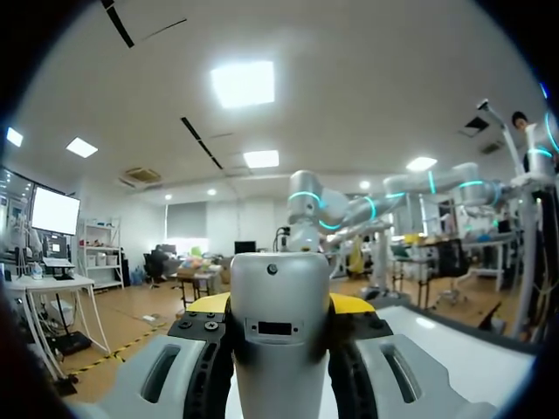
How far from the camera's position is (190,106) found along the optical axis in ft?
5.59

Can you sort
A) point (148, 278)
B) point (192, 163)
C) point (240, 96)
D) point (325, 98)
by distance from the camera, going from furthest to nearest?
1. point (148, 278)
2. point (192, 163)
3. point (325, 98)
4. point (240, 96)

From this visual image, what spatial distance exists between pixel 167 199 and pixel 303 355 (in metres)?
5.53

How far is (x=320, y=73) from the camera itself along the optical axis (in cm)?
145.2

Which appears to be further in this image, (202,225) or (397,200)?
(202,225)

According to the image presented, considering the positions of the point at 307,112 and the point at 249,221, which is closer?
the point at 307,112

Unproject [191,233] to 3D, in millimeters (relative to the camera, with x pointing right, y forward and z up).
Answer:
(-2529, 4637, -484)

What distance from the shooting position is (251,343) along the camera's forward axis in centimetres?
6.8

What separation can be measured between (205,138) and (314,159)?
2083mm

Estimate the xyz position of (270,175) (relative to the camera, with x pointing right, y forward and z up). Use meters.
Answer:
(-0.299, 4.039, 0.888)

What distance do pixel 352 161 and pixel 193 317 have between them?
3.99 metres

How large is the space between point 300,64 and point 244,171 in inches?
108.83

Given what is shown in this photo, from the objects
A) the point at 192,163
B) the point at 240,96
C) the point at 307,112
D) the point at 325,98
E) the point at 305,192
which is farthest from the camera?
the point at 192,163

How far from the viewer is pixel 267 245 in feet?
15.34

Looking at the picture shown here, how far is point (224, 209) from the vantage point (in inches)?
189.69

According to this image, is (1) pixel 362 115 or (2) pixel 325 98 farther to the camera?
(1) pixel 362 115

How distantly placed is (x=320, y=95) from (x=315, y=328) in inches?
89.87

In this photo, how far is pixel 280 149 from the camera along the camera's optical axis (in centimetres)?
307.0

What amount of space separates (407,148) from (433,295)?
2.74 meters

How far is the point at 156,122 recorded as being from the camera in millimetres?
1775

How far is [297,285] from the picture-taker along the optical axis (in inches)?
2.84

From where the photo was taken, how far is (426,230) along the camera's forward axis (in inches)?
155.86

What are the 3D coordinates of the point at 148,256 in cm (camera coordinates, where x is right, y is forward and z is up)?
(-352.2, 382.1, -105.3)
